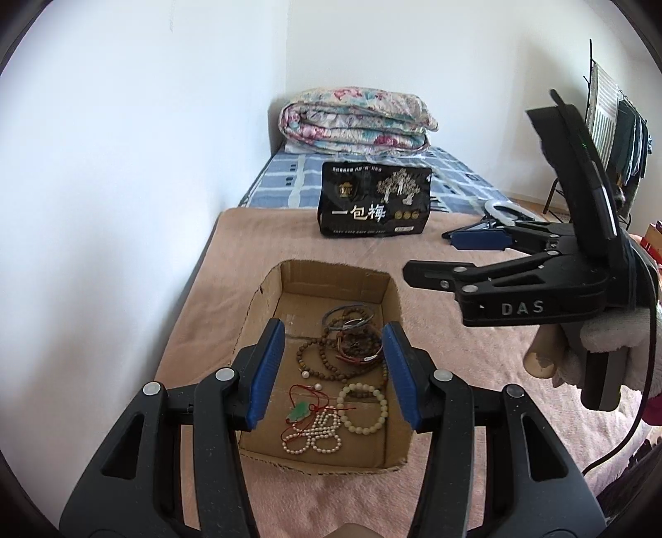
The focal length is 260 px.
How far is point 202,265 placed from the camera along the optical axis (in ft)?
1.39

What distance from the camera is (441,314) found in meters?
0.36

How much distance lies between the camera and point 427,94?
1290 millimetres

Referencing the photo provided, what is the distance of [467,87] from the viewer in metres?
1.23

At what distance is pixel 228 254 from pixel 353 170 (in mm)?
284

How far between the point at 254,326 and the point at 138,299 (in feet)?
0.54

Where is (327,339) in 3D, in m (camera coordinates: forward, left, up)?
(0.316, 0.006, -0.099)

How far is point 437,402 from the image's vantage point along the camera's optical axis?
2.58 inches

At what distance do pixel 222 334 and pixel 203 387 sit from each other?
0.28 metres

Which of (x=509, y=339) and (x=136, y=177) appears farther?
(x=509, y=339)

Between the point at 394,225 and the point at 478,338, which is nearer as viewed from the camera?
the point at 478,338

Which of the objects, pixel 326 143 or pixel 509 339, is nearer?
pixel 509 339

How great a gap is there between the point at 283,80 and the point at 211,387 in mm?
1554

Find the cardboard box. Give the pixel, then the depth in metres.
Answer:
(265, 297), 0.319 metres

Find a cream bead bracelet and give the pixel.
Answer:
(362, 407)

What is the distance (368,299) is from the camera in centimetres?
37.2

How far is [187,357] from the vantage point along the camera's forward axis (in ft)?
0.91

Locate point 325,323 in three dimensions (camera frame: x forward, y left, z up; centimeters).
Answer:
(33.6, 1.0, -8.4)

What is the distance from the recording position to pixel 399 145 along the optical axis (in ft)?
3.54

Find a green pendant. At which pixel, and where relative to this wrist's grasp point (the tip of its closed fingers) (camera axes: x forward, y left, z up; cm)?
[299, 412], offset (10.5, 3.4, -12.5)
